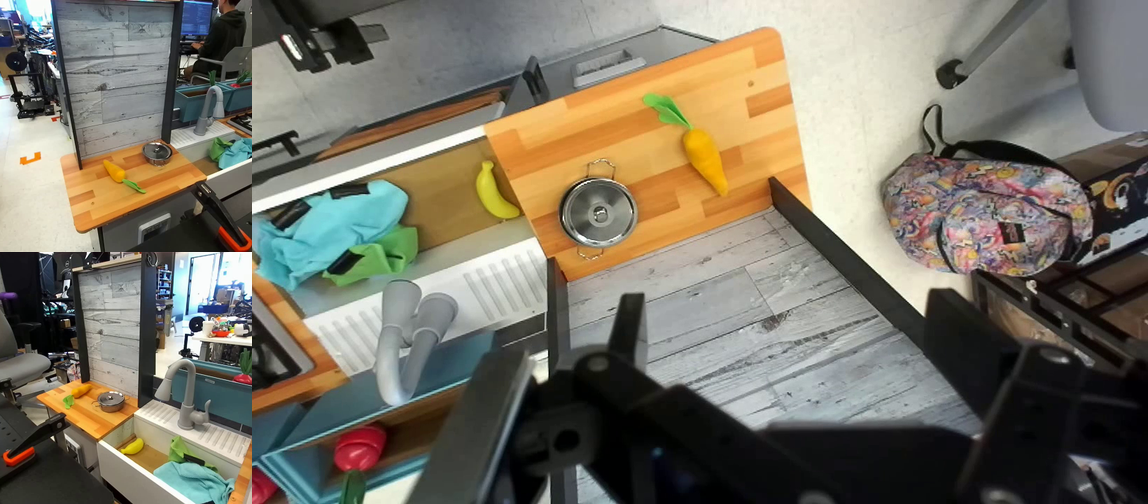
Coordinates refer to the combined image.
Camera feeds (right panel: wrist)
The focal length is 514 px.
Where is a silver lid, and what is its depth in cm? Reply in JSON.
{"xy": [601, 206], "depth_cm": 66.1}
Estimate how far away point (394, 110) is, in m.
1.113
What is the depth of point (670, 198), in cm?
72.1
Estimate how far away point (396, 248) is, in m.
0.700
